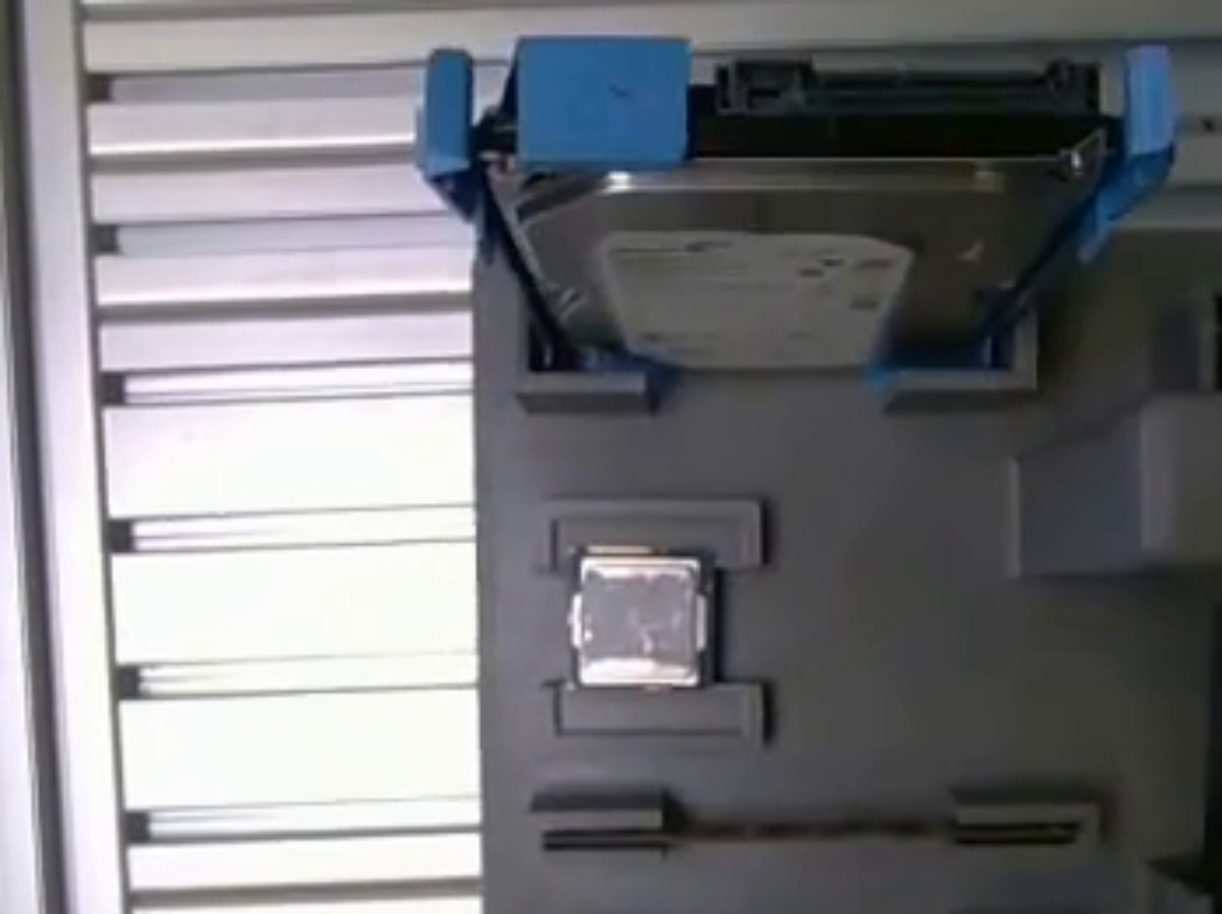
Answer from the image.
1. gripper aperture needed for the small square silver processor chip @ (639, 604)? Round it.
~3 cm
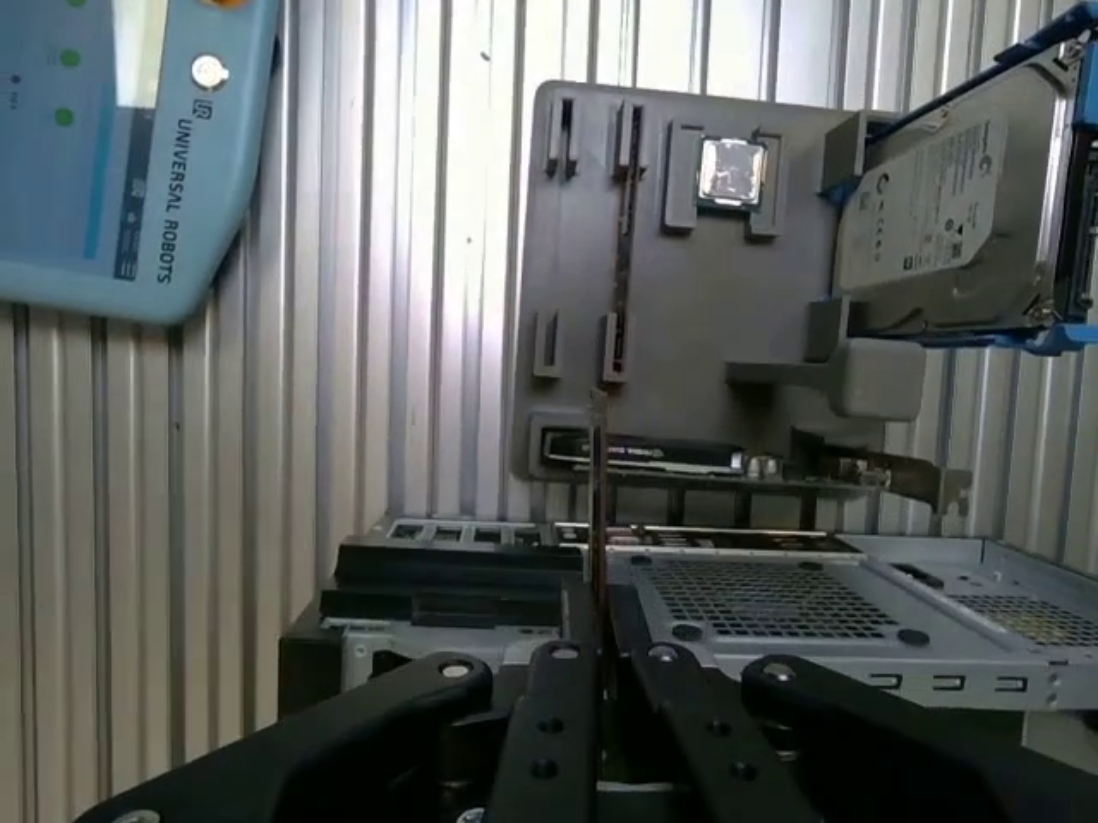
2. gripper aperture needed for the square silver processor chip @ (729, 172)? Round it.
~3 cm
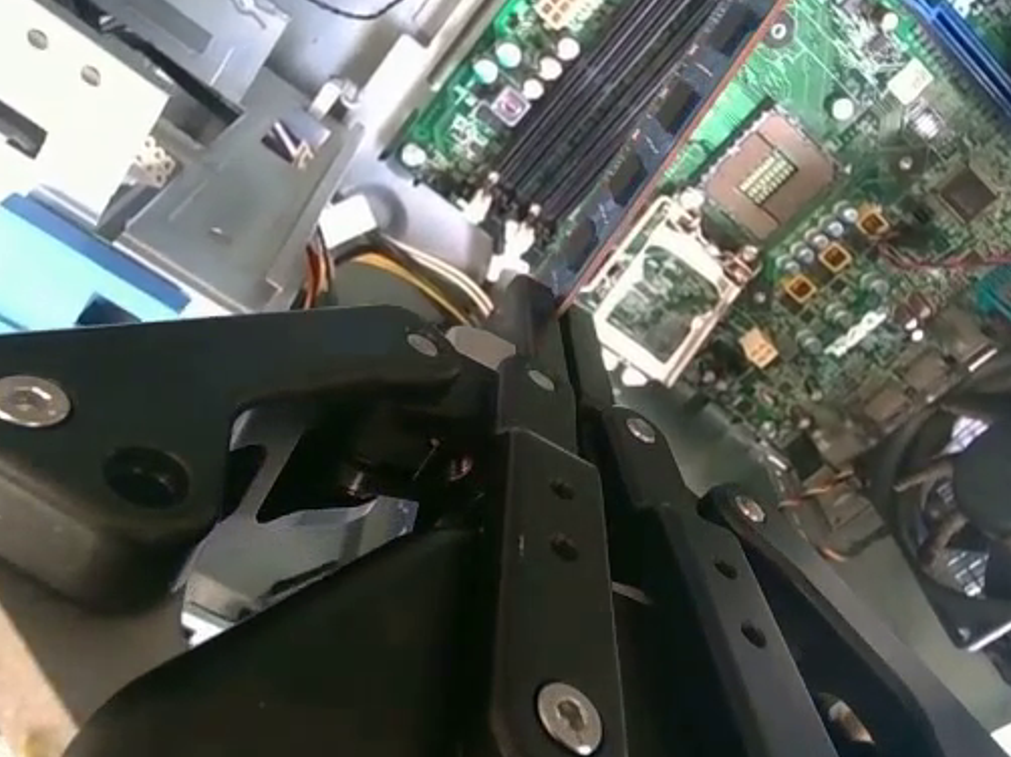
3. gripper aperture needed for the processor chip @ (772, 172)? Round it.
~4 cm
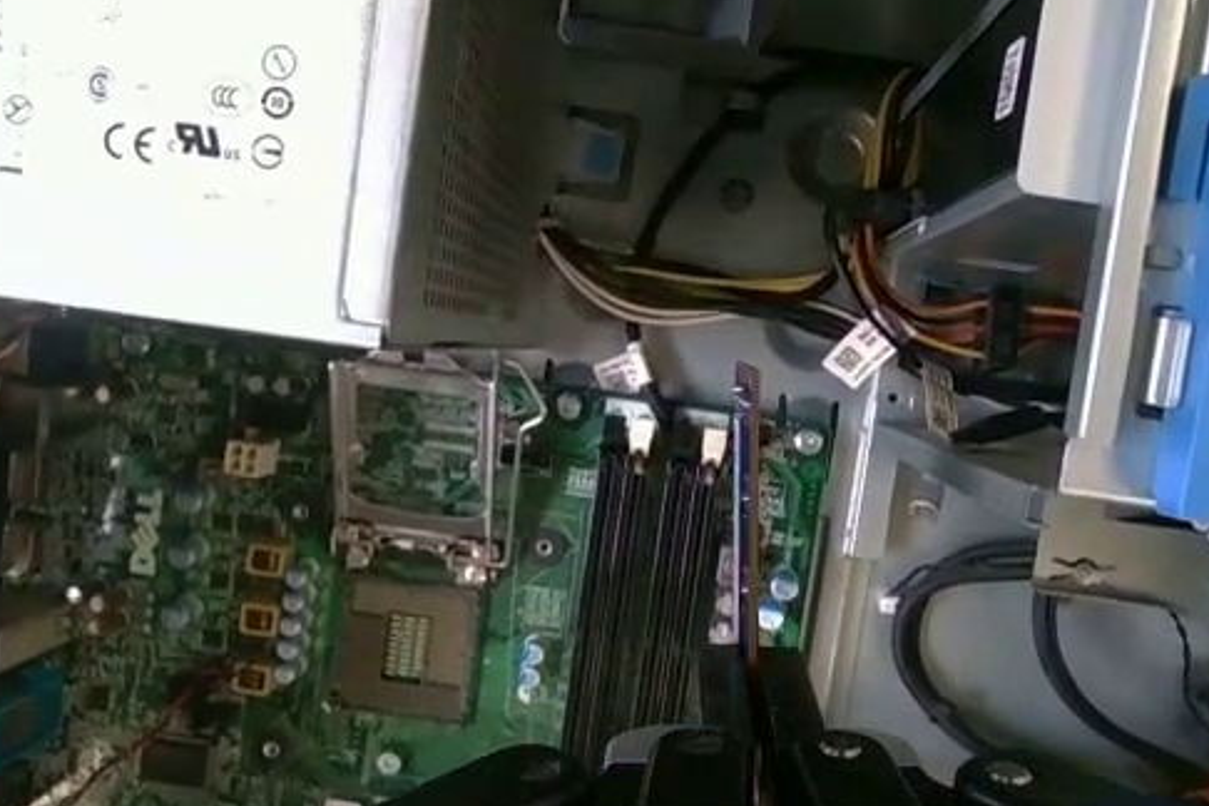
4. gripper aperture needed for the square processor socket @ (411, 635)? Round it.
~4 cm
